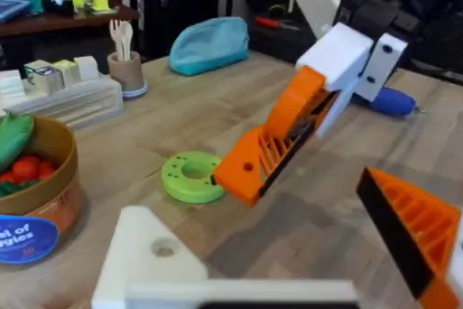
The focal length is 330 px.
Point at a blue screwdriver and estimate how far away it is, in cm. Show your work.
Location: (388, 102)
Edge pixels: (391, 116), (399, 91)
Size in the image = √((399 - 391)² + (116 - 91)²) = 26 px
Real size ≈ 4.7 cm
Depth = focal length × real size / size in the image = 330 × 4.7 / 26 = 59.7 cm
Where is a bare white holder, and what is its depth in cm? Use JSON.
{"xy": [155, 262], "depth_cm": 11.3}
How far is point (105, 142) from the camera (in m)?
0.50
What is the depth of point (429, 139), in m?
0.57
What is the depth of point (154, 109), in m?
0.59
